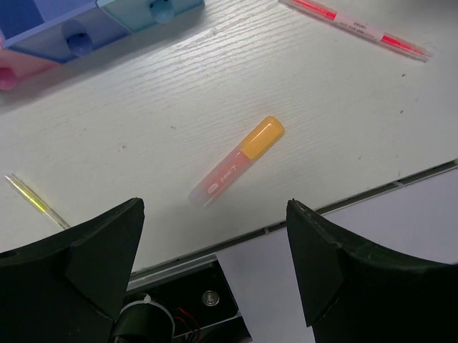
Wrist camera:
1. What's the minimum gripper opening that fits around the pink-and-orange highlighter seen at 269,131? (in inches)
0.9 in
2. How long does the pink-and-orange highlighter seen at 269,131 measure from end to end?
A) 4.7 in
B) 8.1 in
A) 4.7 in
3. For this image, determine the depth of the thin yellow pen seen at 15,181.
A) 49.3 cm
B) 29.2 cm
B) 29.2 cm
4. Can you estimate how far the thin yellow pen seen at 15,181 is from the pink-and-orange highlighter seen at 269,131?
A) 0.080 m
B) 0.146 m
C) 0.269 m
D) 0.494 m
C) 0.269 m
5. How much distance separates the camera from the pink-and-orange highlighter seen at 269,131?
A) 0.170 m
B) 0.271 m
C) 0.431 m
B) 0.271 m
